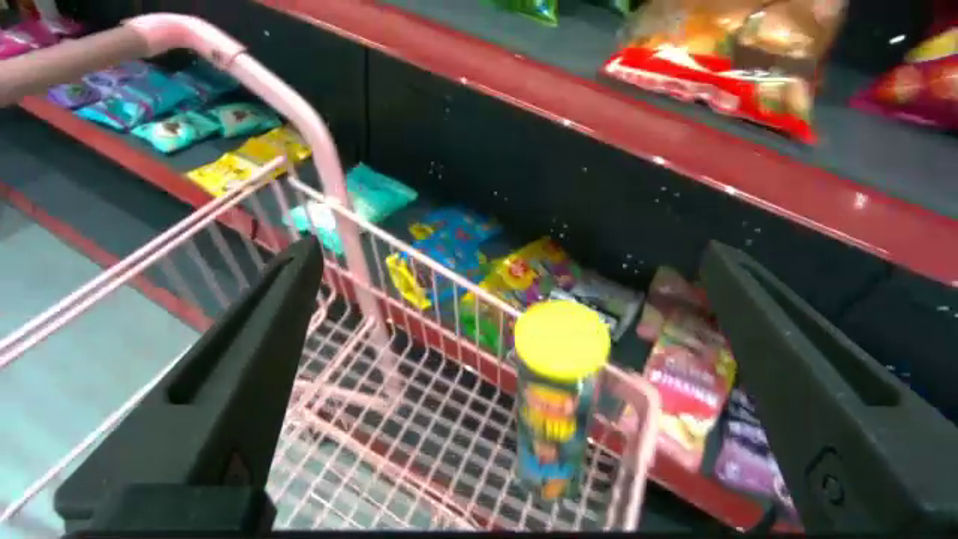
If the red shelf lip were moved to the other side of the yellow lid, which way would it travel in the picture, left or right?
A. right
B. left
B. left
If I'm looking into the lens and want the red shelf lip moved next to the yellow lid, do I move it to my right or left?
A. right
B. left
A. right
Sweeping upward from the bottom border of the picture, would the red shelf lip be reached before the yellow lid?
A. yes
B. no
B. no
